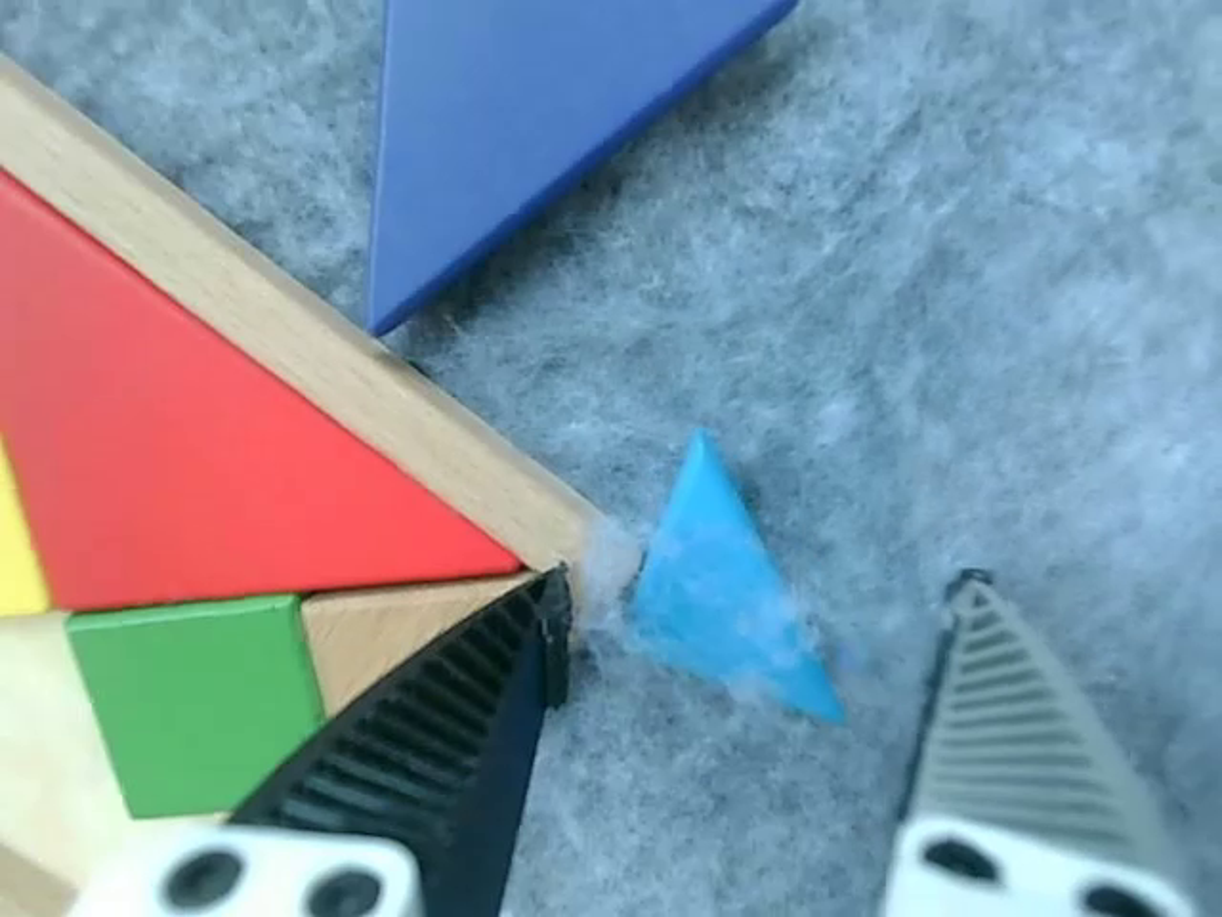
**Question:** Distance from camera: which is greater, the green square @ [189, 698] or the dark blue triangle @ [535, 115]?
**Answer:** the green square

